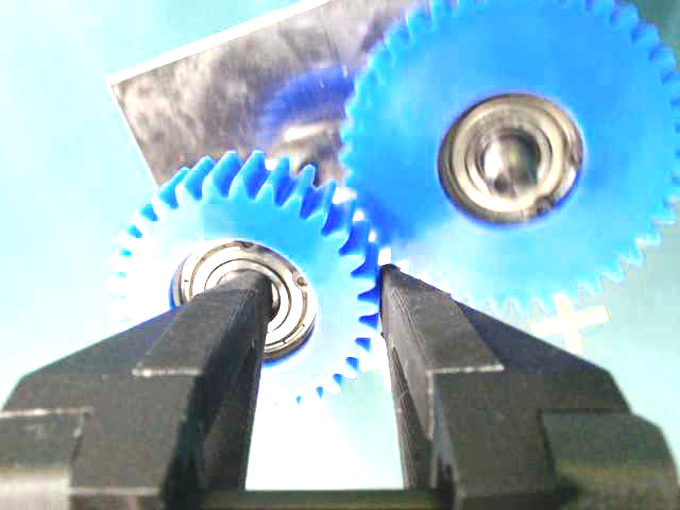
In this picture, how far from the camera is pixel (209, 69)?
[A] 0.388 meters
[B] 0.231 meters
B
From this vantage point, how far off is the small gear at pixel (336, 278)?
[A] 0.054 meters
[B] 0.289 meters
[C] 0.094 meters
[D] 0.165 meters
D
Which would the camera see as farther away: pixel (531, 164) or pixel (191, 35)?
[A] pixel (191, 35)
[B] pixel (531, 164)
A
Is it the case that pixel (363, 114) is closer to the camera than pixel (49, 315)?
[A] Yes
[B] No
A
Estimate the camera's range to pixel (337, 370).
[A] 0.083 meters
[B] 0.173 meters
B
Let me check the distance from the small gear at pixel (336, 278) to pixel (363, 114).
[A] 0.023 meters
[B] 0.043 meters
B
